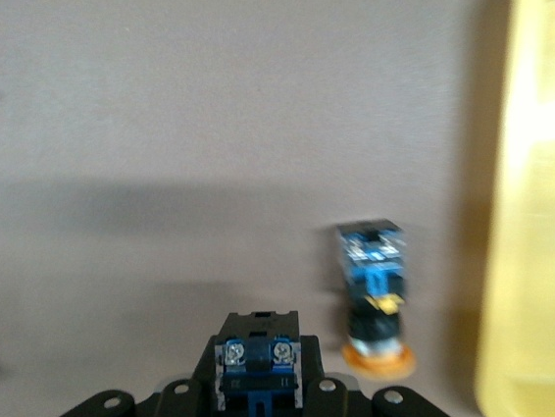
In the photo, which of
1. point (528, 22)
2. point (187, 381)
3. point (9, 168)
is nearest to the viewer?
point (187, 381)

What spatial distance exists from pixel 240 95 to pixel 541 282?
0.204 meters

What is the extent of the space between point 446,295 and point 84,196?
0.223 meters

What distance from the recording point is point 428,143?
0.688 ft

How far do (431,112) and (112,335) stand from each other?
0.765ft

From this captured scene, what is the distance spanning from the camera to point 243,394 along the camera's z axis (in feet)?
0.378

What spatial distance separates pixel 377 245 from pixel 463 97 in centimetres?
9.7

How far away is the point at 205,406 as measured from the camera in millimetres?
118

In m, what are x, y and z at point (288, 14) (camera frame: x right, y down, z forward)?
(0.006, -0.106, 0.208)

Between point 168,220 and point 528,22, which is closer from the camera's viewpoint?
point 528,22

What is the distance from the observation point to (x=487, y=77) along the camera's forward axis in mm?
203

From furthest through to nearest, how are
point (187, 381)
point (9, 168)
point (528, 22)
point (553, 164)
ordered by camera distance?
point (9, 168)
point (553, 164)
point (528, 22)
point (187, 381)

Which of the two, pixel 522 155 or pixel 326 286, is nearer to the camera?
pixel 522 155

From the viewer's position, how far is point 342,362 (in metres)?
0.230

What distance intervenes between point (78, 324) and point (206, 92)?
16.4 centimetres

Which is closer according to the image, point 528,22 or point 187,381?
point 187,381

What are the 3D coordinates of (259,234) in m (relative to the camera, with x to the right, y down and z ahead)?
(-0.011, 0.016, 0.224)

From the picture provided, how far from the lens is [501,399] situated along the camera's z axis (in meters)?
0.194

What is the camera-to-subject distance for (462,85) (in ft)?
0.670

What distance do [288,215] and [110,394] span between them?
13.4 cm

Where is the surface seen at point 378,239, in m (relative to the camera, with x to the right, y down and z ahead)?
(0.050, 0.016, 0.187)

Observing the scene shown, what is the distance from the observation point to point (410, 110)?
20.8 centimetres

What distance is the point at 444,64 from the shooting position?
204 mm
